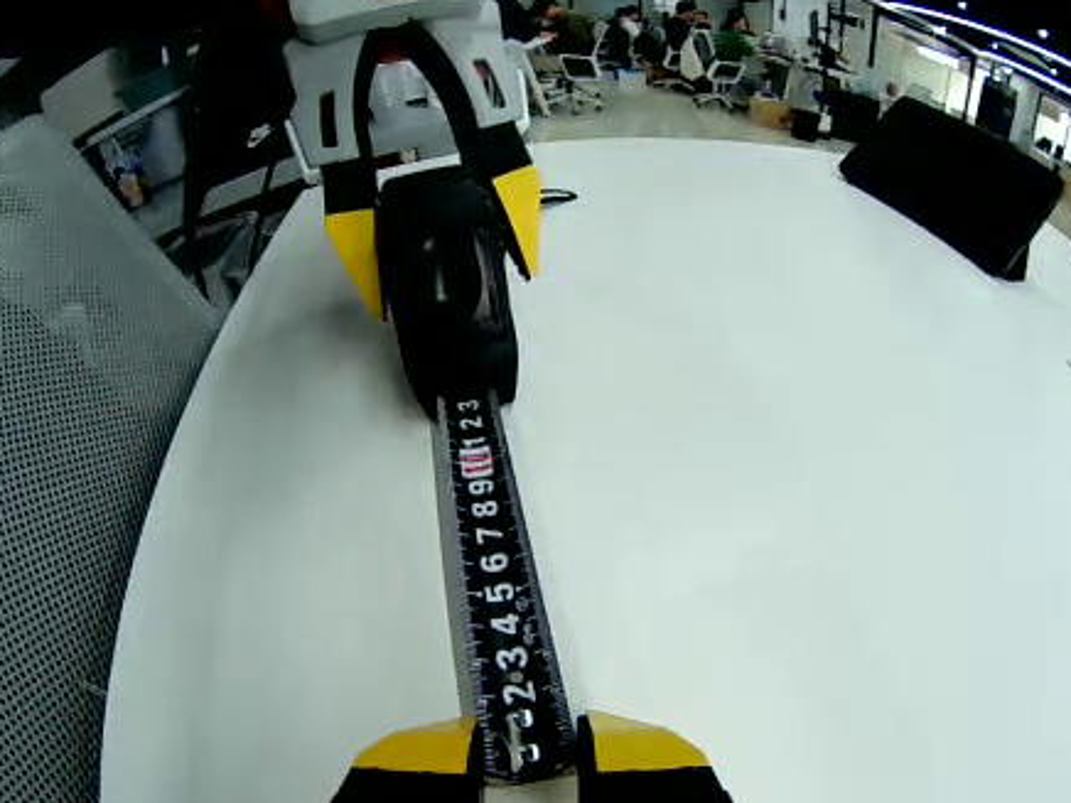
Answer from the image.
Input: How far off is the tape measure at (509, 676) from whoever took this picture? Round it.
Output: 0.13 meters
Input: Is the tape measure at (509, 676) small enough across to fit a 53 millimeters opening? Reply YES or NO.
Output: YES
